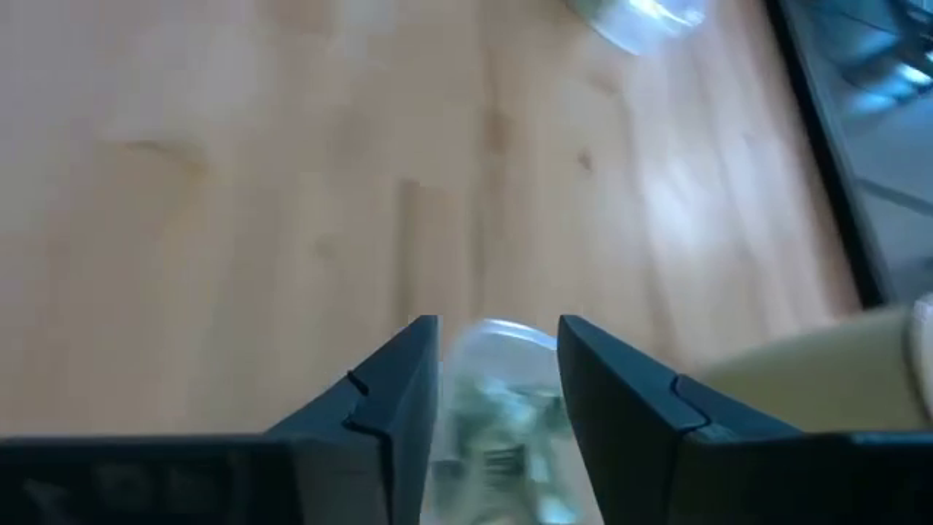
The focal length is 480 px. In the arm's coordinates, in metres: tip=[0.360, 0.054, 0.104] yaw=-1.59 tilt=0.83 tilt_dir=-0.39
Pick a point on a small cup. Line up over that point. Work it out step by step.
Small cup: at (503, 401)
Going straight down, the gripper lands at: (390, 399)
Offset right in the image ≈ 0.046 m
Offset up in the image ≈ -0.001 m
Image right, in the arm's axes = (cos(yaw), sin(yaw)) = (cos(-1.59), sin(-1.59)) = (-0.019, -1.000)
Image up, in the arm's axes = (-sin(yaw), cos(yaw)) = (1.000, -0.019)
Move = offset right · image right + offset up · image up = 0.046 · (-0.019, -1.000) + (-0.001) · (1.000, -0.019) = (-0.002, -0.046) m
Target = tip + move = (0.360, 0.054) + (-0.002, -0.046) = (0.358, 0.008) m
Length of the move = √((-0.002)² + (-0.046)²) = 0.046 m
Lined up already (within 0.02 m)? 0.046 ≥ 0.02, so no
